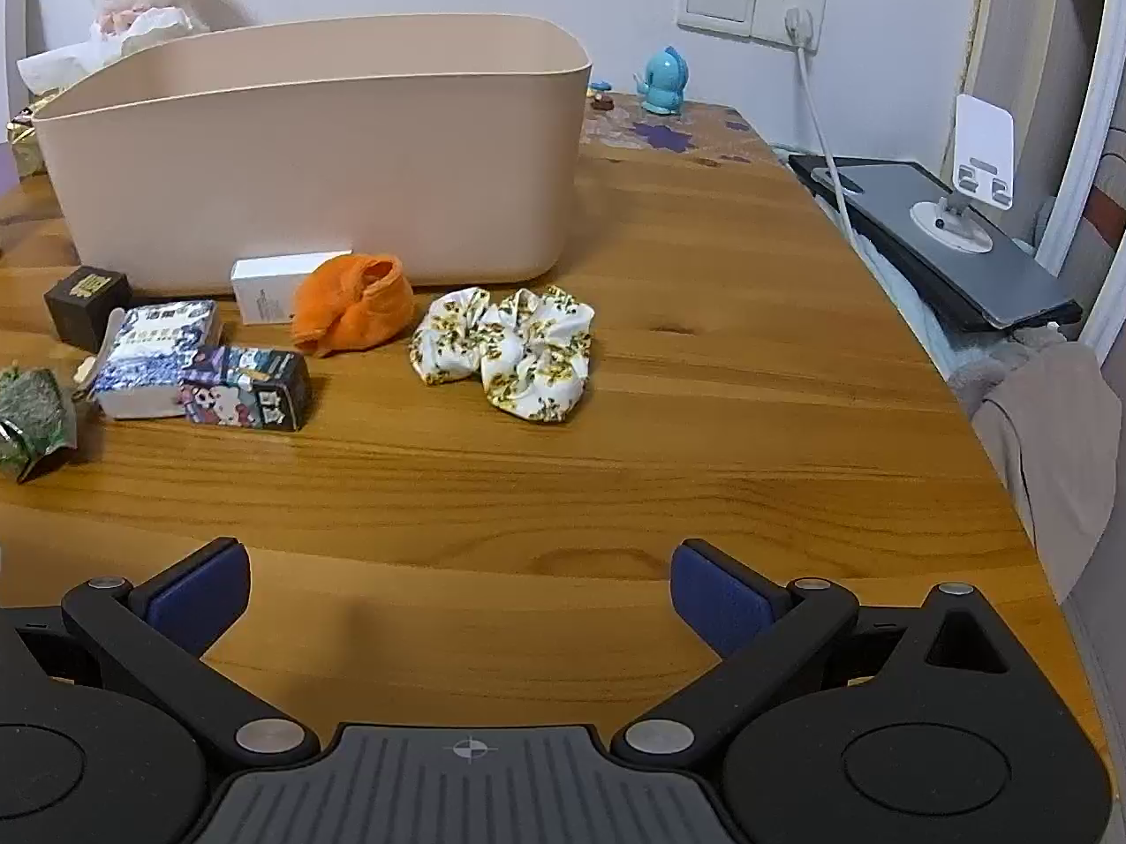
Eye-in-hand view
Q1. Which side of the image, left or right, is nearer to the white box at 270,290?
A1. left

Q2. Would lifting the dark brown box at 87,303 straight up in the picture leave it on the left side of the image?
A2. yes

